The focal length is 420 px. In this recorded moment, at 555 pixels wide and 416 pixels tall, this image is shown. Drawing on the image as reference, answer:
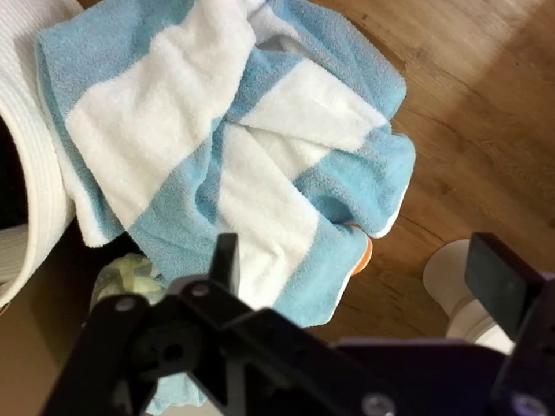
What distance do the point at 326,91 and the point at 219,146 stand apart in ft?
0.381

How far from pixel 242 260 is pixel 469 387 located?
14.45 inches

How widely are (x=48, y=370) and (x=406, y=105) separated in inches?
39.68

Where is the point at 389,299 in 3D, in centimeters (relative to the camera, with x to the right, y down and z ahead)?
(36.2, 29.5, 136.6)

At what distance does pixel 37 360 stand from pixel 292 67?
48.6 cm

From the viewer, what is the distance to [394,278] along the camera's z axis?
1.340 metres

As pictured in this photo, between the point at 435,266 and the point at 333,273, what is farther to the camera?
the point at 435,266

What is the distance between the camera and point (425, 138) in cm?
118.2

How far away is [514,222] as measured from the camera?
127.1 cm

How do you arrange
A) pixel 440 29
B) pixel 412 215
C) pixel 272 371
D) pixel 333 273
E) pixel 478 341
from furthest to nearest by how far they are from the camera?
pixel 412 215, pixel 440 29, pixel 478 341, pixel 333 273, pixel 272 371

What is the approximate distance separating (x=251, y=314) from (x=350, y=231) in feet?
1.195

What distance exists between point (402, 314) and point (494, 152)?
574mm

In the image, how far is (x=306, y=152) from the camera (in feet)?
1.312

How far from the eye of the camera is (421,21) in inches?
42.14

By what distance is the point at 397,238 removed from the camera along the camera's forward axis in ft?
4.243

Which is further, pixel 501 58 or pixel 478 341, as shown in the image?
pixel 501 58

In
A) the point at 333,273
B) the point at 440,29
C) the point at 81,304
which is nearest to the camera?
the point at 333,273

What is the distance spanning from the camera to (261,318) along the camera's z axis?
96mm

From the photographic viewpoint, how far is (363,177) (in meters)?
0.423

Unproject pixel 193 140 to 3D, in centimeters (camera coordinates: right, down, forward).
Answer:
(-7.1, -5.8, 36.2)

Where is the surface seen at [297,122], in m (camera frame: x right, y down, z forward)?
(0.018, -0.079, 0.392)

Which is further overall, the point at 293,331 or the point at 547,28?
the point at 547,28

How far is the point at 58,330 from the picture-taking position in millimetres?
586
